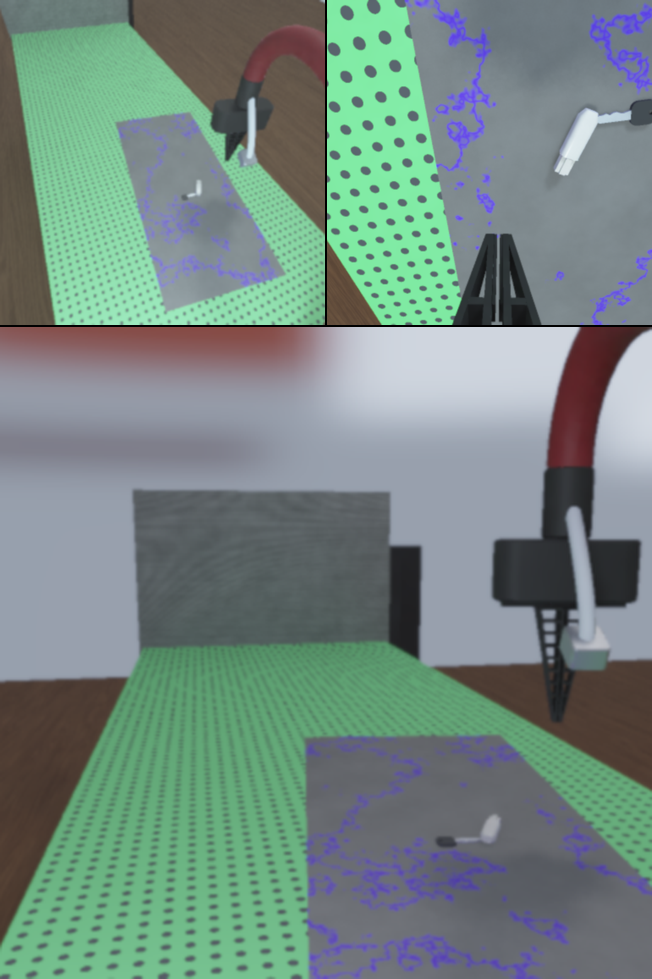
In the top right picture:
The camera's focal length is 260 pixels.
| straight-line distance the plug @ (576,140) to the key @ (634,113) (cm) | 5 |
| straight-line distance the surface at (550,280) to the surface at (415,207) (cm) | 16 |
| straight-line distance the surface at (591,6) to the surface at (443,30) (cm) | 10 |
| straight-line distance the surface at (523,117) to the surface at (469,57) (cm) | 6 |
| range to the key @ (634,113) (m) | 0.20 |
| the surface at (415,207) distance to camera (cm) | 25 |
